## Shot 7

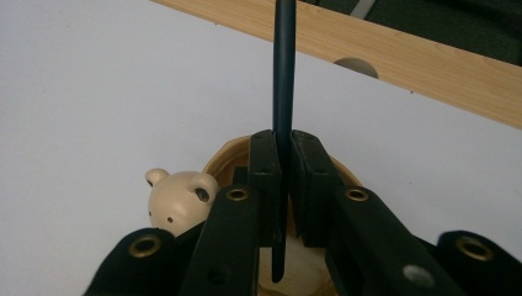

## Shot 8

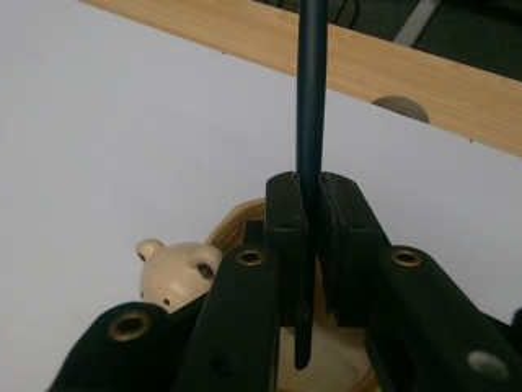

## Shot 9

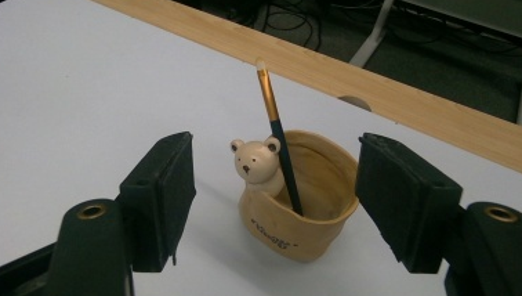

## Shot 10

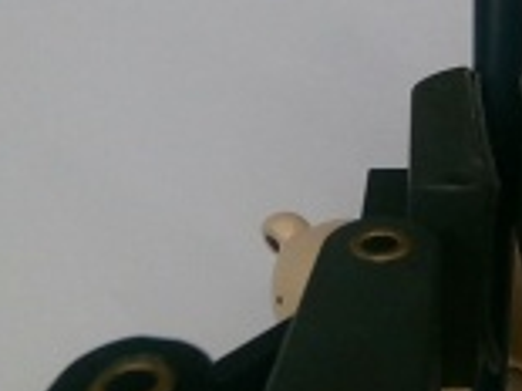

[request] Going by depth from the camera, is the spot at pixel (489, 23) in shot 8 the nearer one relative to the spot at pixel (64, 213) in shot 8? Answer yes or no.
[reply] no
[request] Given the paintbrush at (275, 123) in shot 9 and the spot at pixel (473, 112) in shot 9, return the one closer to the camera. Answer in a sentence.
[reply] It's the paintbrush at (275, 123) in shot 9.
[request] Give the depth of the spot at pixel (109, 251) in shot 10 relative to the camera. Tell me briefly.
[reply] Close to 261mm.
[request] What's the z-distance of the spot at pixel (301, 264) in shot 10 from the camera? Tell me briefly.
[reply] Approximately 118mm.
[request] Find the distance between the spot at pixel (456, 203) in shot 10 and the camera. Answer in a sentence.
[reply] The camera is 77mm from the spot at pixel (456, 203) in shot 10.
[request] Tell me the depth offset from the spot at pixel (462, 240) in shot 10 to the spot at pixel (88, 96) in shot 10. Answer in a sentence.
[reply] The spot at pixel (88, 96) in shot 10 is farther by 216mm.
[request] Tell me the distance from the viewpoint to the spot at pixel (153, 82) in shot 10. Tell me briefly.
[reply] Roughly 290mm from the viewpoint.
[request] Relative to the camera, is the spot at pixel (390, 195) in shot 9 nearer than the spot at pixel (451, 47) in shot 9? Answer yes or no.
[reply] yes
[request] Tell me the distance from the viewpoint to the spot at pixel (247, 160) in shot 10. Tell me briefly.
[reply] 263mm, roughly.
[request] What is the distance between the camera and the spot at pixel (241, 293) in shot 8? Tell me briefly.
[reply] Close to 65mm.
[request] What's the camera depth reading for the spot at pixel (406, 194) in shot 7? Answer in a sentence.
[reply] It's 189mm away.
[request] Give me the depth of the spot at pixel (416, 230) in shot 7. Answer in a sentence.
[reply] I'd estimate 178mm.
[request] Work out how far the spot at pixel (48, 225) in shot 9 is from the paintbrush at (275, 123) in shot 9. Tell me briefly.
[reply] 214mm
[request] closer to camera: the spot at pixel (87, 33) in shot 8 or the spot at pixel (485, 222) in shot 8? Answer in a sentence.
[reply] The spot at pixel (485, 222) in shot 8 is the nearer one.
